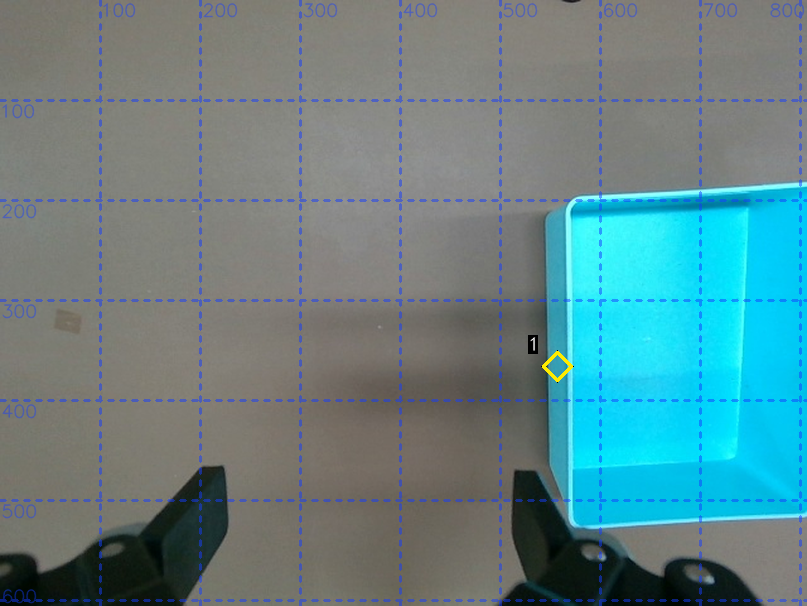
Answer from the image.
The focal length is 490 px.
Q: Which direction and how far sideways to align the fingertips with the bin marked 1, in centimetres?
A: right 16.9 centimeters
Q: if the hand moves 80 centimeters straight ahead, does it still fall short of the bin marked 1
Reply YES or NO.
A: NO
